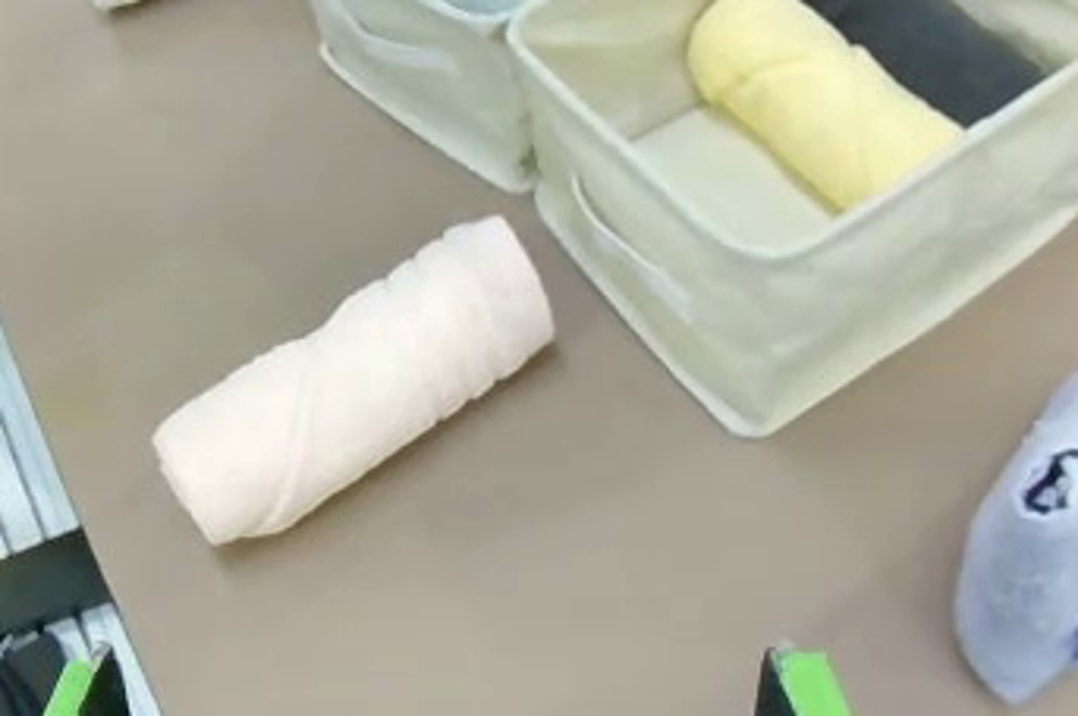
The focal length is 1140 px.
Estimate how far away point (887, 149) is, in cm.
57.5
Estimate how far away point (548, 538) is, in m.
0.577
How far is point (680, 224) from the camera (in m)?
0.502
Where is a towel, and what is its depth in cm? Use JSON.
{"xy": [1063, 526], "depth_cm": 34.3}
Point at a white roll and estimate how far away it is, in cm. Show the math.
Position in the image: (303, 422)
Edge pixels: (184, 501), (532, 269)
Apparent span = √((532 - 184)² + (501 - 269)²) = 418 px
True span ≈ 21.2 cm
Distance = focal length · true span / apparent span = 1140 · 21.2 / 418 = 57.8 cm
